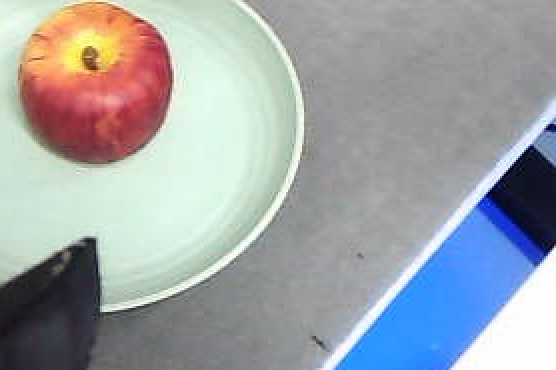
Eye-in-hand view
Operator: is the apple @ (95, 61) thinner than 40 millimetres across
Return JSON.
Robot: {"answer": false}
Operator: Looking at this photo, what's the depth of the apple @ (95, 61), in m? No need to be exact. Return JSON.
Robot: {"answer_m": 0.42}
